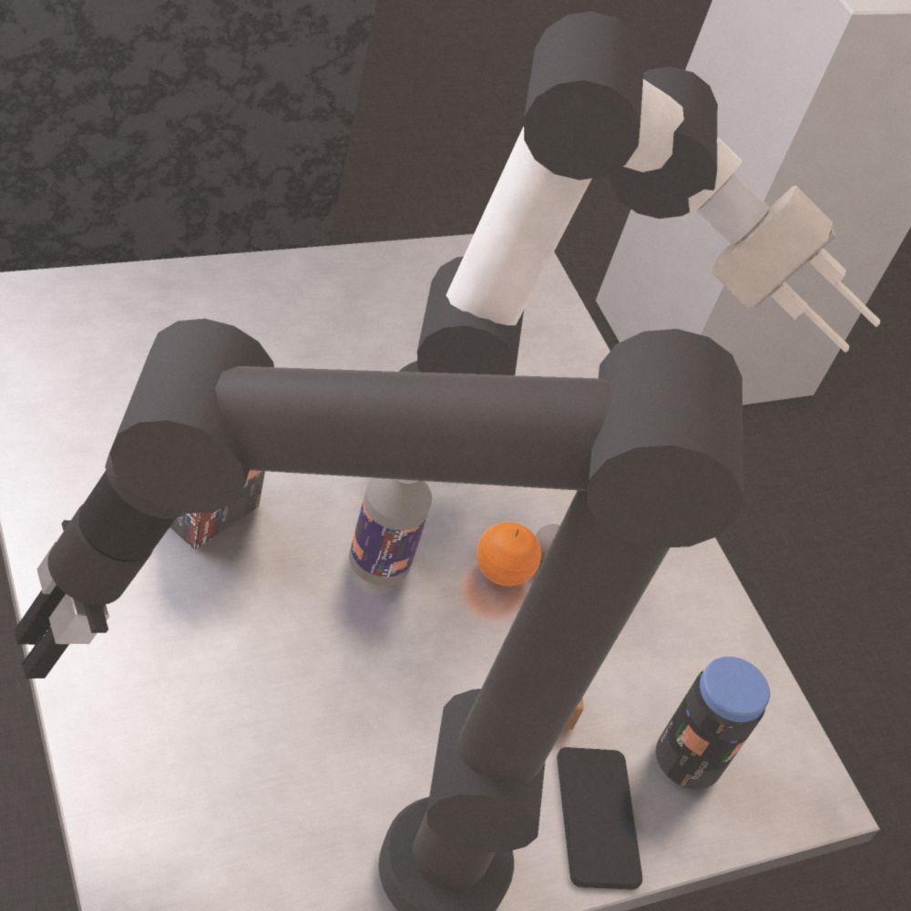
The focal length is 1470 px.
Depth to the jar located at column 712, row 722, please. Answer in a sentence.
I'd estimate 136 cm.
How far is the bottle located at column 389, row 529 to the jar located at column 712, row 722? Answer in a sentence.
They're about 37 cm apart.
Between the spot at pixel column 746, row 429 and the bottle located at column 389, row 529, which is at greater depth? Answer in a sentence.
The spot at pixel column 746, row 429 is further.
What distance separates the spot at pixel column 690, row 745 from the camera? Answer in a sentence.
The spot at pixel column 690, row 745 sits about 140 cm away.
How much farther from the viewer is the spot at pixel column 289, row 476 than the spot at pixel column 667, row 427? Answer in a sentence.
Depth difference is 77 cm.
The phone located at column 598, row 819 is how far from the camera? Tell me briefly.
Close to 140 cm.
Estimate depth: the spot at pixel column 465, row 727. Tell me briefly.
Roughly 116 cm.
